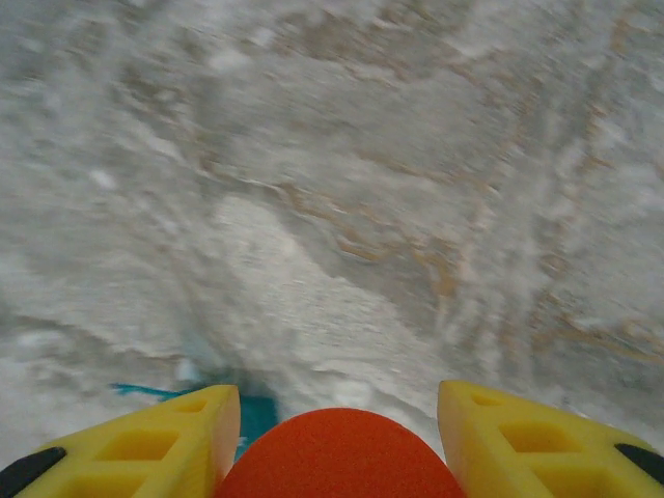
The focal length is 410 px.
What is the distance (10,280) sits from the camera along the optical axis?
1.370 feet

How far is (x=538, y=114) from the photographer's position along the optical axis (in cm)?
18.2

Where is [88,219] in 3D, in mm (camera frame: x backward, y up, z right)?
(-350, 26, -213)

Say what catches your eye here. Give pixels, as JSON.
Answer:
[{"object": "round orange cap", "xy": [340, 455]}]

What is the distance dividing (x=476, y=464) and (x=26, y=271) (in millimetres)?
471

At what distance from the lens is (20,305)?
1.340 ft

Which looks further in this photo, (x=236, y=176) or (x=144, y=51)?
(x=144, y=51)

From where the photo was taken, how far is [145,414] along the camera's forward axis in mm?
76

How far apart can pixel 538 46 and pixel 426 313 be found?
0.445 feet

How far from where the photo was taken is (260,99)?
25.9cm

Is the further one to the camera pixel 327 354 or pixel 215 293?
pixel 215 293

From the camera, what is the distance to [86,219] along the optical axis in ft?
1.16

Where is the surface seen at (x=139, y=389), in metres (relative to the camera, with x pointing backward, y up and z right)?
(-0.315, -0.110, -0.152)

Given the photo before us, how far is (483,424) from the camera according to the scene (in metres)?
0.07

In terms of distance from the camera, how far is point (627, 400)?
0.548 feet

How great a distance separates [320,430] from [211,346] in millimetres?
212

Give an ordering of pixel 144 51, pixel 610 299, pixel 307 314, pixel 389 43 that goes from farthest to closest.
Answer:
1. pixel 144 51
2. pixel 307 314
3. pixel 389 43
4. pixel 610 299

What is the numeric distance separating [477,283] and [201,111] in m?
0.22
